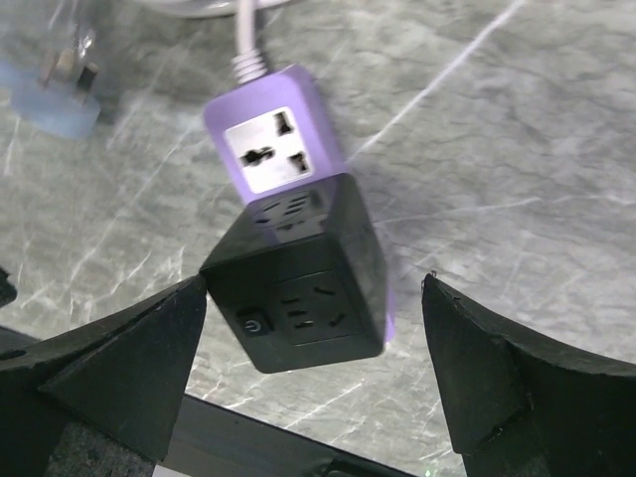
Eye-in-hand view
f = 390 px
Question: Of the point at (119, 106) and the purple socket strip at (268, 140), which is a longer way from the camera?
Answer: point at (119, 106)

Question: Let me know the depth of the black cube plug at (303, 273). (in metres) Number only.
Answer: 0.14

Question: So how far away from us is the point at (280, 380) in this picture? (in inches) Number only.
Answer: 12

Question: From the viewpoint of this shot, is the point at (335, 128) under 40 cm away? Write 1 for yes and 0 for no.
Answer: 1

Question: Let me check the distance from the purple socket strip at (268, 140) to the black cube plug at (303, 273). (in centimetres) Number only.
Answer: 7

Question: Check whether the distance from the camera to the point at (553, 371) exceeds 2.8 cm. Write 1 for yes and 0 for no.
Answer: 1

